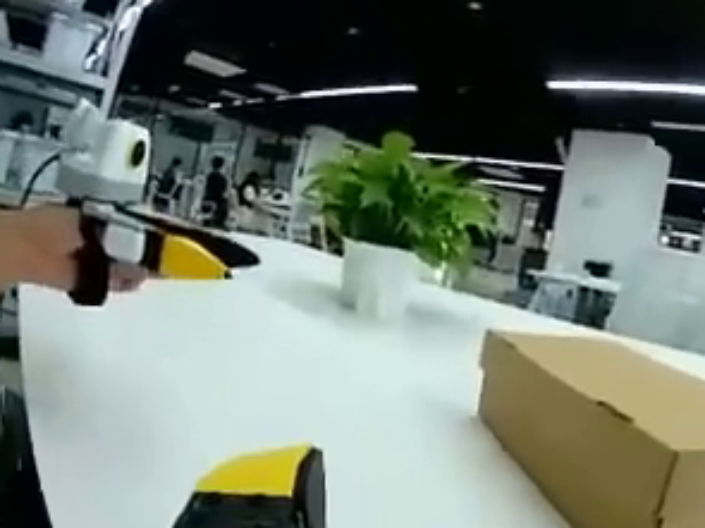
Prompt: Could you estimate how far point (438,445) is from the camera in m?
Response: Approximately 0.414 m.

Prompt: Out of point (132,216) and point (560,295), which one is the farther away?
Response: Point (560,295).

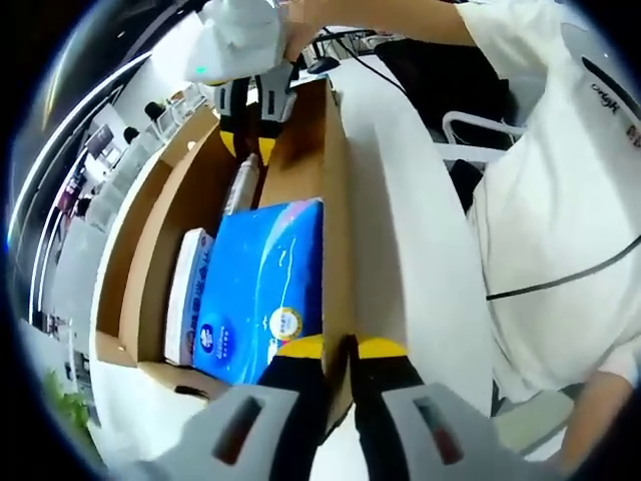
Prompt: Could you estimate how far point (332,351) is from the camera in m?
Response: Approximately 0.087 m.

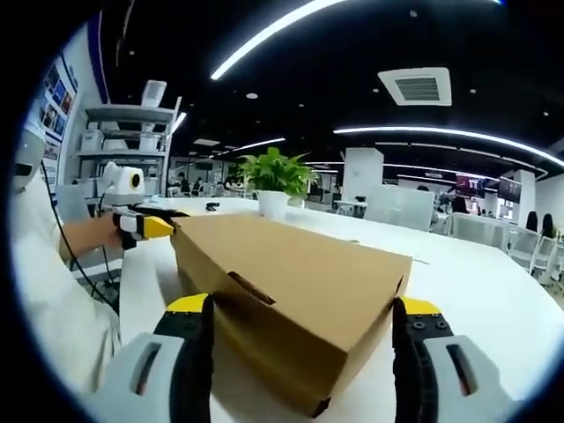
Prompt: Could you estimate how far point (293,195) is from the camera in m?
Response: Approximately 0.867 m.

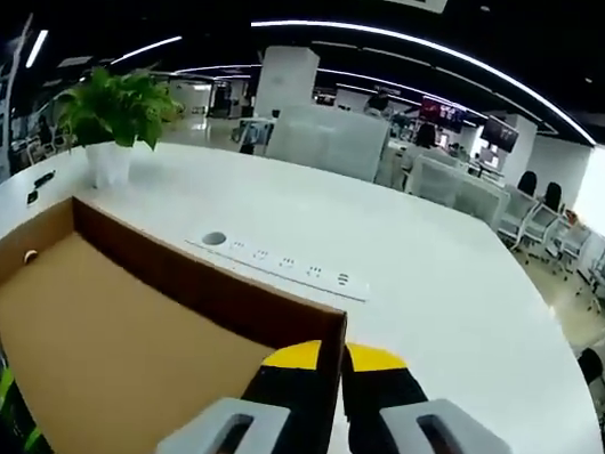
Prompt: Could you estimate how far point (452,212) is from the camera in m?
Response: Approximately 0.722 m.

